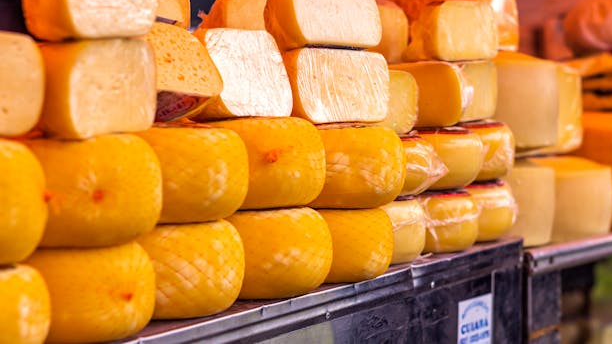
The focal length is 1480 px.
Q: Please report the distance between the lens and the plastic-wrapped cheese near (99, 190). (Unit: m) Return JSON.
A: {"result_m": 1.70}
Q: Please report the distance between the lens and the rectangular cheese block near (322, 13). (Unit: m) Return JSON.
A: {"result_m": 2.06}
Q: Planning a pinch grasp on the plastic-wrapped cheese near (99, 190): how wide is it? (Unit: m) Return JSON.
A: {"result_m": 0.13}
